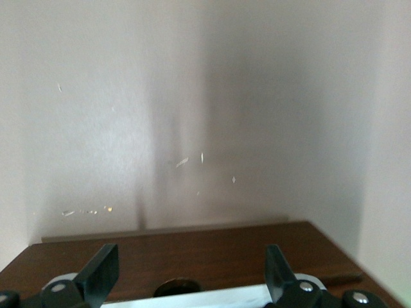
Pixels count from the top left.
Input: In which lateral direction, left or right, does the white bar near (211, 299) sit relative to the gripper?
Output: Right, I think.
